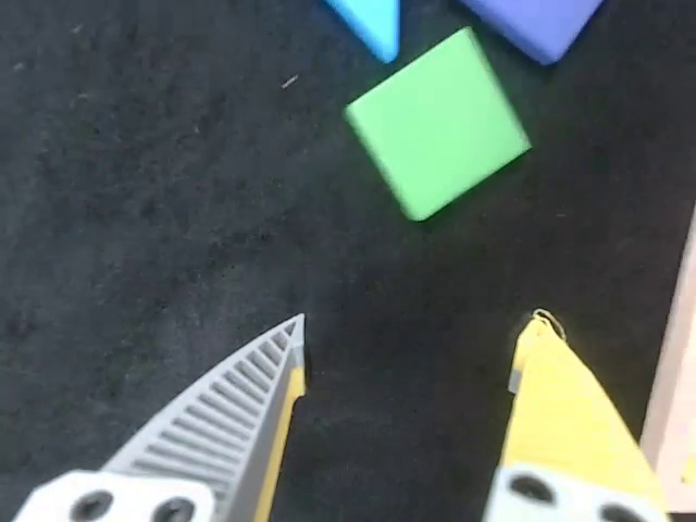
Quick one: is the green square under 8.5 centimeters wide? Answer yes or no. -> yes
